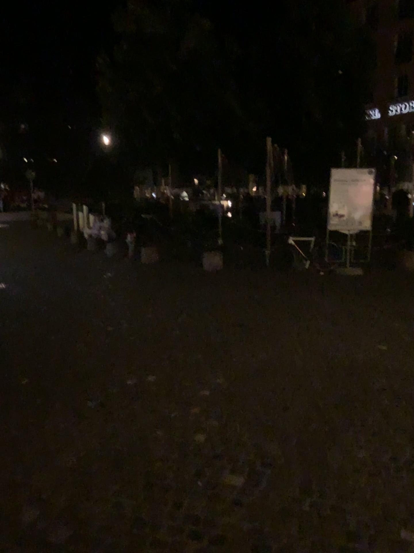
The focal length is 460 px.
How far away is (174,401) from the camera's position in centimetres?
388

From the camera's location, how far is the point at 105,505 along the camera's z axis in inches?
100

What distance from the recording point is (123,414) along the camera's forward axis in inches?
145

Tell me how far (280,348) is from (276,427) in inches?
65.2

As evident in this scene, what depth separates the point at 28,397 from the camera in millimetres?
4066

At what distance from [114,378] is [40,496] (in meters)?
1.79

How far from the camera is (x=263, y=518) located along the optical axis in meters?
2.41

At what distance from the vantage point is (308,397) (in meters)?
3.85

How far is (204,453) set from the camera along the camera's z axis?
3057mm

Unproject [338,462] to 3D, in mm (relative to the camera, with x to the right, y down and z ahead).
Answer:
(838, 1211, 2922)

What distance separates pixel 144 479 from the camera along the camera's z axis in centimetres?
279

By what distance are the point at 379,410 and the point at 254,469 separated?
1275 mm

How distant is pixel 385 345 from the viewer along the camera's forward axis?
15.9ft

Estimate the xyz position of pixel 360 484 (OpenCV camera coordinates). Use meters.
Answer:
(0.90, 1.25, 2.70)

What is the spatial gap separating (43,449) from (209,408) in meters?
1.28

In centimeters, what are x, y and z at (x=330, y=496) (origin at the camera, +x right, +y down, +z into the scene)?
(69, 126, 258)
